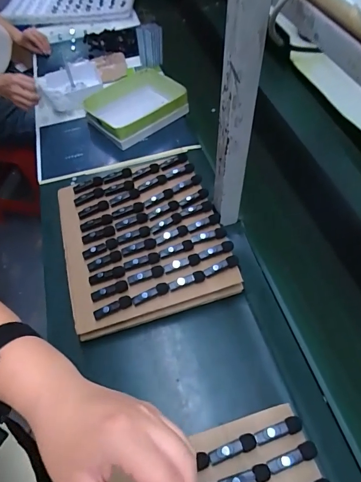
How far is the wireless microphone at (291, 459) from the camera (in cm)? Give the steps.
Edge pixels: (269, 470), (315, 447)
Actual size parallel to the image plane ≈ 6.5 cm
Apparent size = √((315 - 269)² + (470 - 447)²) = 51 px
Focal length ≈ 350 px
Depth = focal length × actual size / apparent size = 350 × 6.5 / 51 = 44.6 cm
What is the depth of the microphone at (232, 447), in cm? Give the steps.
Edge pixels: (210, 461), (255, 438)
Actual size parallel to the image plane ≈ 6.6 cm
Apparent size = √((255 - 210)² + (461 - 438)²) = 51 px
Depth = focal length × actual size / apparent size = 350 × 6.6 / 51 = 45.3 cm
